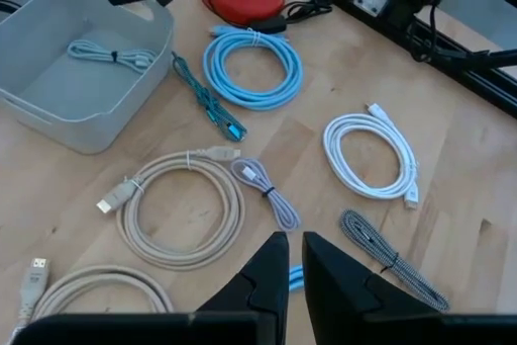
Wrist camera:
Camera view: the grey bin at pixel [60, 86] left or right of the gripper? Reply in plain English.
The side of the gripper that the grey bin at pixel [60, 86] is on is the left.
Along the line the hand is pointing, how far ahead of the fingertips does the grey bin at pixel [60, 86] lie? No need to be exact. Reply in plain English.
In the pointing direction, the distance still to close between the jaws and the grey bin at pixel [60, 86] is 0.33 m.
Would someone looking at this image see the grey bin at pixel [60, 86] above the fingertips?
Yes.
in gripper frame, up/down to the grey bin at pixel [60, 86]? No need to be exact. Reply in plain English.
The up/down move of the end effector in its own frame that lines it up with the grey bin at pixel [60, 86] is 0.03 m up.
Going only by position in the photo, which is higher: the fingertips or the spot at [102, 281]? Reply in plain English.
In the photo, the fingertips appear higher than the spot at [102, 281].
